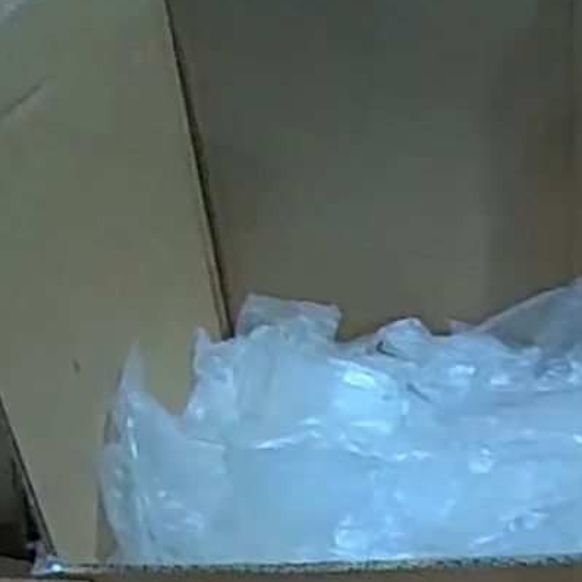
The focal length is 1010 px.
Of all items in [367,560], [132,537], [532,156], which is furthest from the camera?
[532,156]

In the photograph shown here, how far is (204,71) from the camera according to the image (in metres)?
0.621

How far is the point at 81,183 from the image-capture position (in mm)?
478

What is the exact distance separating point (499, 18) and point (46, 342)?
0.332 metres

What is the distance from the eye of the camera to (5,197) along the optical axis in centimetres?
41.1

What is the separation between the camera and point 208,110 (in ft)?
2.083

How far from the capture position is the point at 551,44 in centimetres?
60.4

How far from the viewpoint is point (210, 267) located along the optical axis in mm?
673

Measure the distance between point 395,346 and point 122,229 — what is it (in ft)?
0.674

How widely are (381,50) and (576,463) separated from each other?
0.909 ft

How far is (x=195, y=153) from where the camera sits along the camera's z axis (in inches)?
25.24

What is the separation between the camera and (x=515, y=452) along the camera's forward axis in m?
0.491

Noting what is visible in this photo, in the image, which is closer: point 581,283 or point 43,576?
point 43,576

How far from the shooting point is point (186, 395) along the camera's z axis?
2.043 feet

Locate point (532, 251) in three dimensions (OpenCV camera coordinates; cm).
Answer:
(16.1, -2.6, 66.8)

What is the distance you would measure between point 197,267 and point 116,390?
16.4 cm

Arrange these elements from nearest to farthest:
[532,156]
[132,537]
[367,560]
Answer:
[367,560]
[132,537]
[532,156]

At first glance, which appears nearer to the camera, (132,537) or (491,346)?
(132,537)

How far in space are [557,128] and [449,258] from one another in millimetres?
111

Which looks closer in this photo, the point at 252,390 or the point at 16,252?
the point at 16,252

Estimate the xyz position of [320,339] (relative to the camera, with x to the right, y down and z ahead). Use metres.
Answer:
(0.019, 0.032, 0.653)

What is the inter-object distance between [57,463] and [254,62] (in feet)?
0.944

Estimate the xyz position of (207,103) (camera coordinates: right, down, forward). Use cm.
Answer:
(-5.2, -11.6, 63.3)
